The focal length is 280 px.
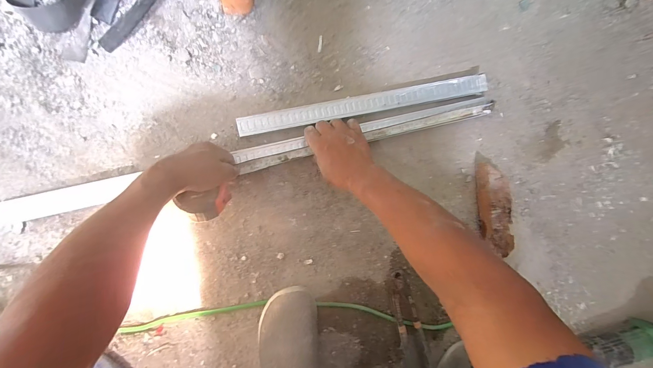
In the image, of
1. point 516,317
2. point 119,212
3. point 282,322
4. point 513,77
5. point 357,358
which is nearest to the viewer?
point 516,317

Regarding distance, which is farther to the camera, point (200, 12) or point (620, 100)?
point (620, 100)

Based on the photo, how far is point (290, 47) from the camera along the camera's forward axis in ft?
1.699

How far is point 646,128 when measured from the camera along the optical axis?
0.663 meters

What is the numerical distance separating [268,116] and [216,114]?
9.6cm

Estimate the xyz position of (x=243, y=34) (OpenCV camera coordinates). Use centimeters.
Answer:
(-15.0, -26.8, 50.2)

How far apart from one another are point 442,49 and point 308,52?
279 mm

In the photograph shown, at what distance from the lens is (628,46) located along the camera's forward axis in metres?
0.629

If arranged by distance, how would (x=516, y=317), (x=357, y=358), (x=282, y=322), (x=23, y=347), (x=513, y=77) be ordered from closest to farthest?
1. (x=23, y=347)
2. (x=516, y=317)
3. (x=282, y=322)
4. (x=357, y=358)
5. (x=513, y=77)

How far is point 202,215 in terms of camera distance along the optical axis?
40.3 centimetres

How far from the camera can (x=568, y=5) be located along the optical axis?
62.0 centimetres

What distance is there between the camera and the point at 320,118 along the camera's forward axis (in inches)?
19.98

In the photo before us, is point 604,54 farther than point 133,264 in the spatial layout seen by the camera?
Yes

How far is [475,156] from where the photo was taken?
578 mm

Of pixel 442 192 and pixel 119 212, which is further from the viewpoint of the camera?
pixel 442 192

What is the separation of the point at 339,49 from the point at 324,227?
339 mm

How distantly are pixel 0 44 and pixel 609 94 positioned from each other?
1.206 m

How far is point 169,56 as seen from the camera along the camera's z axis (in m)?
0.484

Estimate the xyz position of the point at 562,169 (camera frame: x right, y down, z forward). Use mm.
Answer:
(520, -31, 615)

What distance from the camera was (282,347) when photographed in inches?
17.87

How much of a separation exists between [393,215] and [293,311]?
0.248 m

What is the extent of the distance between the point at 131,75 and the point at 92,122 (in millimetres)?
103

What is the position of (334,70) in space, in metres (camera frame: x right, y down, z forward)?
(0.014, -0.213, 0.529)
